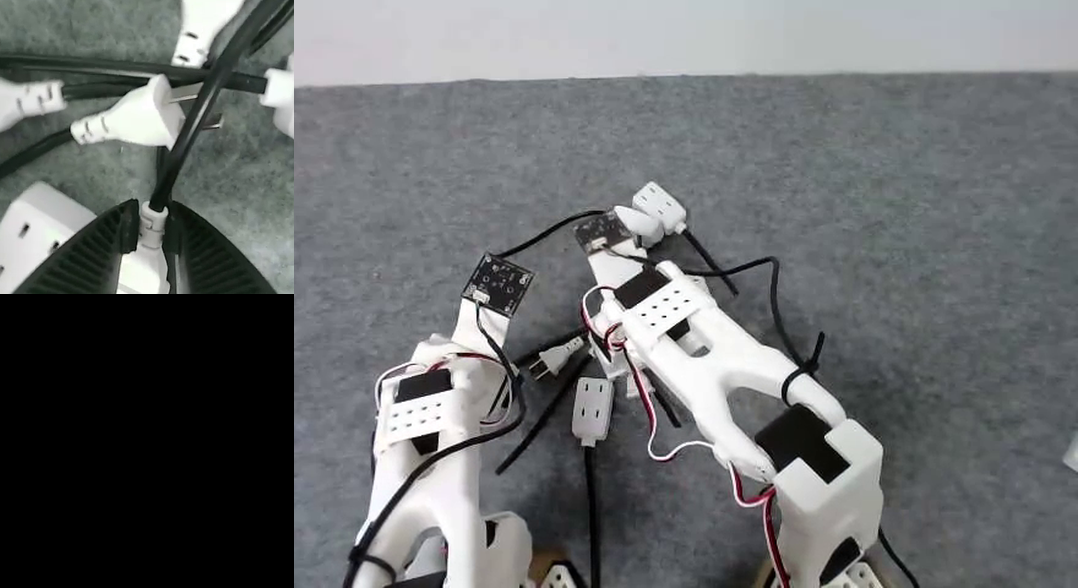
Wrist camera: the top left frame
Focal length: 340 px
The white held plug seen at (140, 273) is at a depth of 115 millimeters.
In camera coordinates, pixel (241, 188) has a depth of 129 millimeters.
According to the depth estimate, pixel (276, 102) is 103 millimeters from the camera.
